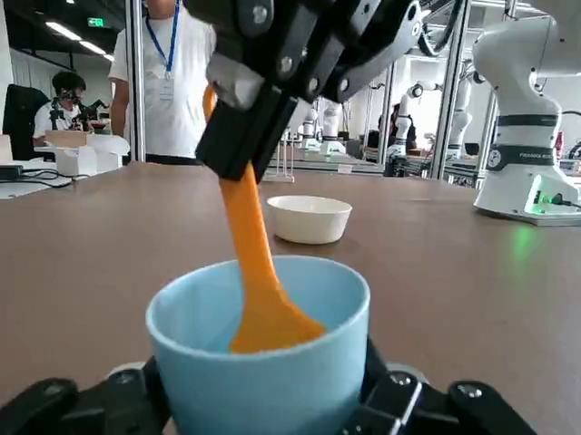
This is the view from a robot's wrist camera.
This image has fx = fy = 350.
The gap from the gripper tips to the orange brush @ x=255, y=264 is around 4.4 centimetres.
Right now, the blue cup @ x=259, y=363 is 7.4 centimetres from the gripper tips.
